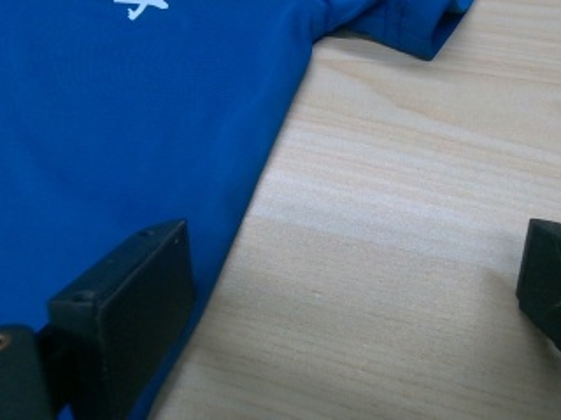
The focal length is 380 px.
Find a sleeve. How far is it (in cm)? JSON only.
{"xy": [412, 25], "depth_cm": 13.6}
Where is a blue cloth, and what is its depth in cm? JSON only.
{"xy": [120, 104], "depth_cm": 14.1}
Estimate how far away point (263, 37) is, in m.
0.15
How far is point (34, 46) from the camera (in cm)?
15.8
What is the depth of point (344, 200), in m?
0.12
